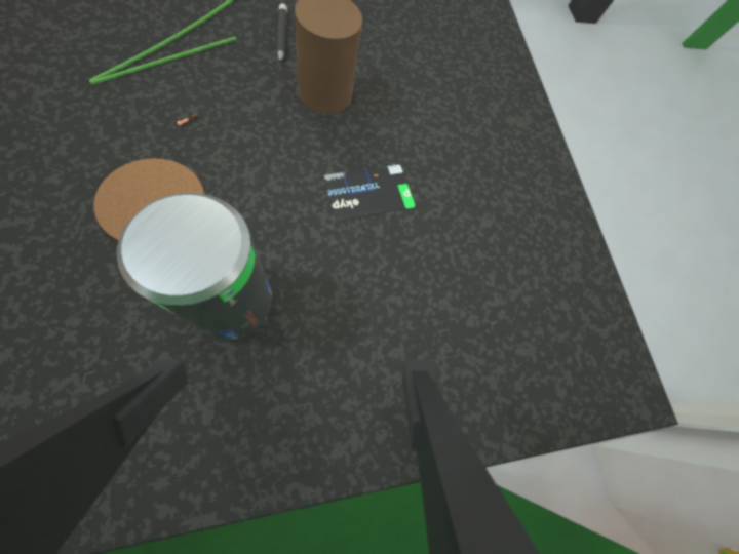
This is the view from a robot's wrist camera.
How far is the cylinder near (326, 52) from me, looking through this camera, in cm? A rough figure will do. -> The camera is 31 centimeters from the cylinder near (326, 52).
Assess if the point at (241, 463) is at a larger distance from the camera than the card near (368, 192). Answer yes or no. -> No
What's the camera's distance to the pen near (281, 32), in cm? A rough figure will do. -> Its depth is about 39 centimeters.
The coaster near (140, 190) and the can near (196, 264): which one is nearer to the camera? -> the can
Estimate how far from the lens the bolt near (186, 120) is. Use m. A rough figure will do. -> It's about 0.34 meters away.
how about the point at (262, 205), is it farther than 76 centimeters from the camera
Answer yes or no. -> No
